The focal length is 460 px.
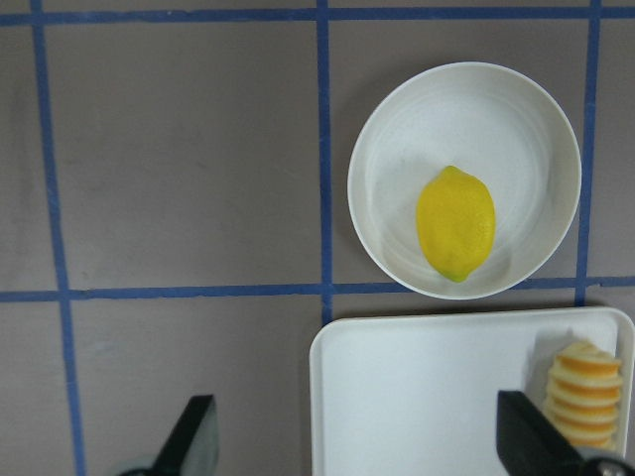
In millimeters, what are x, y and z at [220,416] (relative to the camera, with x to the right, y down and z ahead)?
(-94, 170, 439)

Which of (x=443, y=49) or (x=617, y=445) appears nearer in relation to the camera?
(x=443, y=49)

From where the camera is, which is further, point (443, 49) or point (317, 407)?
point (317, 407)

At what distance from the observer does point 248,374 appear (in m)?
0.433

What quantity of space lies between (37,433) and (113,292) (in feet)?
0.533

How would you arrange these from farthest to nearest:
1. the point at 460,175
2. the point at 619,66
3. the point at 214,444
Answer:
the point at 619,66 > the point at 460,175 > the point at 214,444

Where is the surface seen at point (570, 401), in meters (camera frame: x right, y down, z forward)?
(0.220, 0.143, 0.403)

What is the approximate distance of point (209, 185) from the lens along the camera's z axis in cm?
40.4

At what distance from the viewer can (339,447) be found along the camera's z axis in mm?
444

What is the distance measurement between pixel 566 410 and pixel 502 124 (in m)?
0.258

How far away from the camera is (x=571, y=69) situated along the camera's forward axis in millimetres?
397

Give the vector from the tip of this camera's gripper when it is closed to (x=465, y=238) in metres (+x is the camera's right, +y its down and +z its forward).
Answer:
(0.102, -0.057, 0.200)

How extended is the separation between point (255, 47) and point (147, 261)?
0.685 ft

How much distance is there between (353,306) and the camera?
1.399 feet

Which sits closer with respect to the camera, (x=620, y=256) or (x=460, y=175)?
(x=460, y=175)

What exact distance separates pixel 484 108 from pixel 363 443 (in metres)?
0.329

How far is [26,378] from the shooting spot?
0.428m

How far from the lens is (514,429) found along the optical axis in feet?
0.433

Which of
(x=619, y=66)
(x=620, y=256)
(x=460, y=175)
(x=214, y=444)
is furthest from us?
(x=620, y=256)

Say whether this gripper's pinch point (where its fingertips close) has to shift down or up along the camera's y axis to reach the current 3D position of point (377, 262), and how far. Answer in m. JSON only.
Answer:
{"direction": "up", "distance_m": 0.037}

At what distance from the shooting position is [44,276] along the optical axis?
413 millimetres

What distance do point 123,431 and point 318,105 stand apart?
0.355 m

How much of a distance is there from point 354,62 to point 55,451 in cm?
45.7

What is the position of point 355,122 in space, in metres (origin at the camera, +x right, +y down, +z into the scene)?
(0.031, -0.100, 0.399)

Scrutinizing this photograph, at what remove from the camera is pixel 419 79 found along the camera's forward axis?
37.0 cm

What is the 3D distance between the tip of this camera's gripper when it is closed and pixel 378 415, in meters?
0.305

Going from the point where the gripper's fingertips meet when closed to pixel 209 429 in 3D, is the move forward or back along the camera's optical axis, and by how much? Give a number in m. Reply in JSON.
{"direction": "back", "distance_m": 0.022}
